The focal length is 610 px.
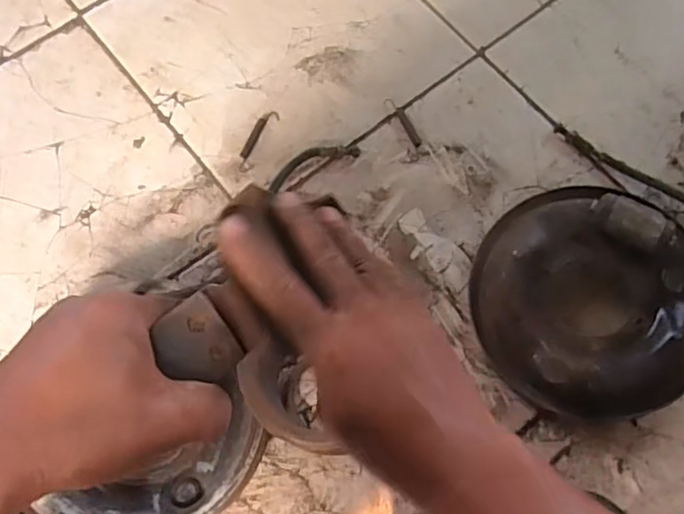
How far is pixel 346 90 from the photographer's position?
82.0 centimetres

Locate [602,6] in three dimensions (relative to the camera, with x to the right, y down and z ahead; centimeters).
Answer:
(36.8, -35.4, 86.3)

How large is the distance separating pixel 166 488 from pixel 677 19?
90.3cm

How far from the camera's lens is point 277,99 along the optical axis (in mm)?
812

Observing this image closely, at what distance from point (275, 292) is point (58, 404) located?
10.3cm

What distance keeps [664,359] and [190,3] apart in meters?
0.768

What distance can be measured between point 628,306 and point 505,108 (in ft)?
0.989

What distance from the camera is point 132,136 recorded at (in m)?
0.800

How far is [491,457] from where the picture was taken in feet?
0.880

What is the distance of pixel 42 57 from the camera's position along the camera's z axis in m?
0.838

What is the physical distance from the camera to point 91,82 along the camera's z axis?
2.702ft

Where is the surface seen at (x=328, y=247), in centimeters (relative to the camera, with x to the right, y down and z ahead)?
(-0.7, -0.5, 31.4)

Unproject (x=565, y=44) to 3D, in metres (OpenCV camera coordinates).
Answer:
(0.312, -0.296, 0.850)

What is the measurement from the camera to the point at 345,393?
0.916 feet

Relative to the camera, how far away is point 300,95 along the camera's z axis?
0.817m

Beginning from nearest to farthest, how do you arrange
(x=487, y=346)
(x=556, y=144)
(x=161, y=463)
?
(x=161, y=463) < (x=487, y=346) < (x=556, y=144)

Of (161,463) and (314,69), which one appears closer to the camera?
(161,463)

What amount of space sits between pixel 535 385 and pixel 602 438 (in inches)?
3.69

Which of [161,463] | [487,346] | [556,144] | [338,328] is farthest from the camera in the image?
[556,144]

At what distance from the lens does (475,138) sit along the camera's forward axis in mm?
802

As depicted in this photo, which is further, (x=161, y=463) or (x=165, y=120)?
(x=165, y=120)

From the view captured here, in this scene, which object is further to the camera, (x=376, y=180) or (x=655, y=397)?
(x=376, y=180)

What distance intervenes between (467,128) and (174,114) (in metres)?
0.388
